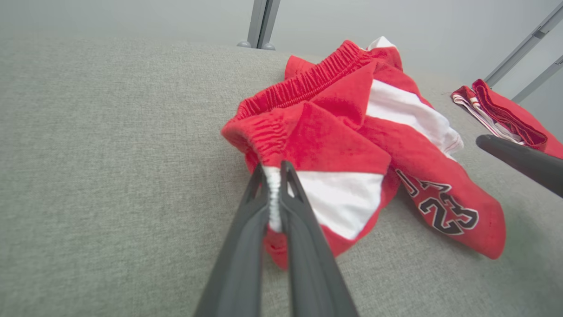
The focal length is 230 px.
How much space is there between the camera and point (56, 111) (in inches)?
6.46

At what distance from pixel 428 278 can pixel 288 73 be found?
0.727ft

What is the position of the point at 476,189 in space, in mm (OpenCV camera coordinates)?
(141, 22, 162)

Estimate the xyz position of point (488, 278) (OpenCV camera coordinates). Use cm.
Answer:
(16.3, 9.5, 17.5)

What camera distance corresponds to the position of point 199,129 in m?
0.19

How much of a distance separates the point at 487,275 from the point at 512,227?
0.08 m

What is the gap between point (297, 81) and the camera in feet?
0.50

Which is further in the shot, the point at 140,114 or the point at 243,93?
the point at 243,93

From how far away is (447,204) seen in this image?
0.16 meters

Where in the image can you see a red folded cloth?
(503, 117)

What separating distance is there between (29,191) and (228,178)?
0.379ft

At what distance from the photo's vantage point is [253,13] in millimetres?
550

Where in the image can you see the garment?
(355,132)

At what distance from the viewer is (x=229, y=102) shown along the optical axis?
0.715 feet

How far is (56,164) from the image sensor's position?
0.14 meters

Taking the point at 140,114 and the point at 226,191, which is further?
the point at 140,114

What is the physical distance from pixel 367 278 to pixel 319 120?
0.11m

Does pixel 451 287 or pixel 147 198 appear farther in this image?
pixel 451 287

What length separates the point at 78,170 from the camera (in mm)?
139
